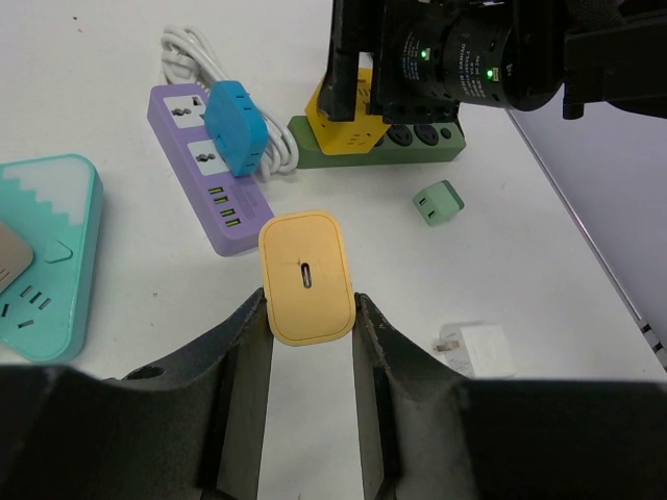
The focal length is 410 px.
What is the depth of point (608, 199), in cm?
64.6
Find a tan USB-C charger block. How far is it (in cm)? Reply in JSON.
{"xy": [307, 273], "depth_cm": 13.1}
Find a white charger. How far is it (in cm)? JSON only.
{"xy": [478, 349], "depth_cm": 37.6}
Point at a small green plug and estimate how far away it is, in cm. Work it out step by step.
Position in the image: (437, 203)
Edges: (421, 215), (455, 191)
Size in the image = √((455 - 421)² + (215 - 191)²) = 42 px
Actual size ≈ 4.8 cm
Distance = focal length · actual size / size in the image = 410 · 4.8 / 42 = 46.9 cm
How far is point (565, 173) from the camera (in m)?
0.692
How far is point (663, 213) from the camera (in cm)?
58.9
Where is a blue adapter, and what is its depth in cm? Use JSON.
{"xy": [235, 127], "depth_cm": 31.0}
